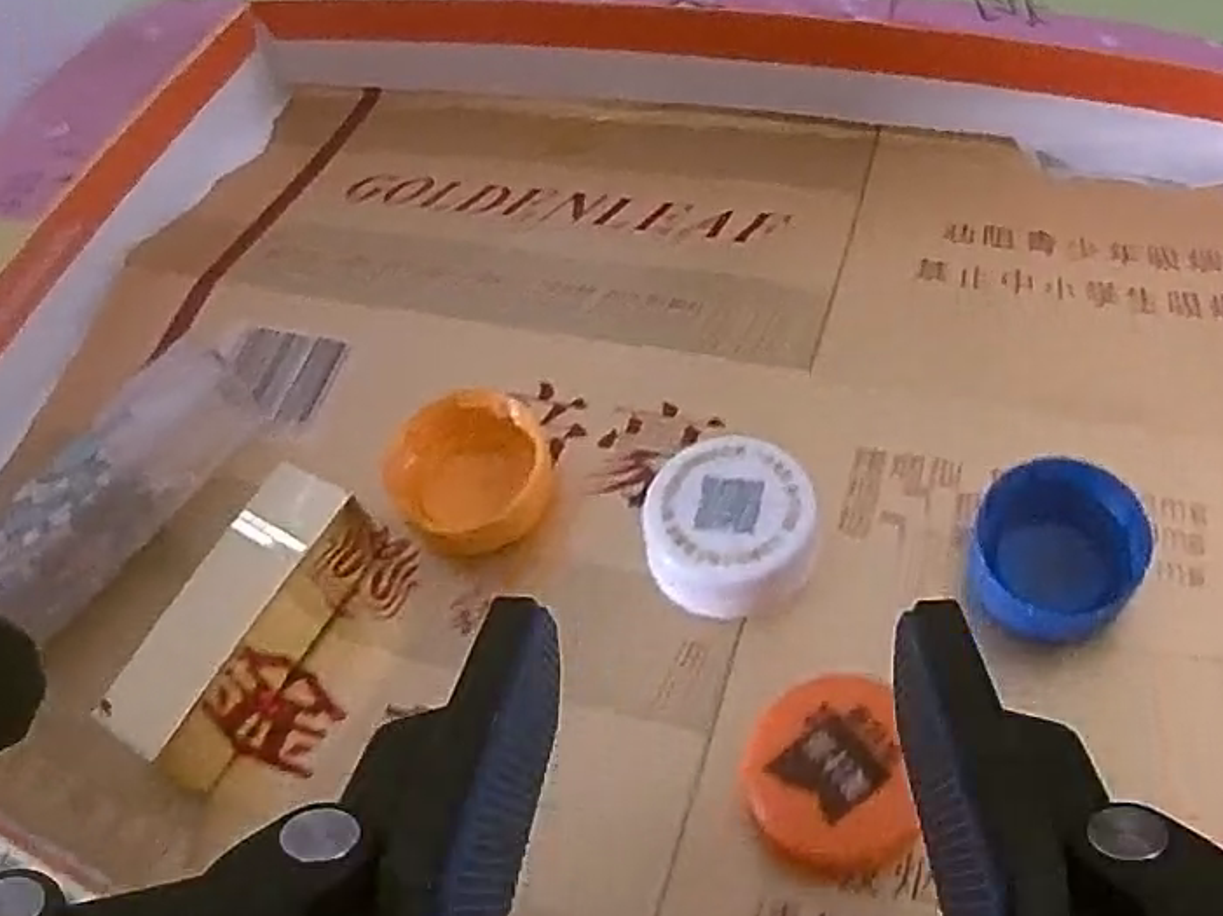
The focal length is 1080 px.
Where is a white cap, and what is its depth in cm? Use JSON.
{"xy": [730, 520], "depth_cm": 17.6}
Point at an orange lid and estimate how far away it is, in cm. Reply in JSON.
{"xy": [826, 780], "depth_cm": 14.6}
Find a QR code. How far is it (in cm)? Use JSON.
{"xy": [283, 370], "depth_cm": 21.9}
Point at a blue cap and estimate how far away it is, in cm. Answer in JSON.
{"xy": [1059, 552], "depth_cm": 17.7}
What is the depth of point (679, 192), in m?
0.254
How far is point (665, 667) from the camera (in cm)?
17.3
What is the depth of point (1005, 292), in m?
0.223
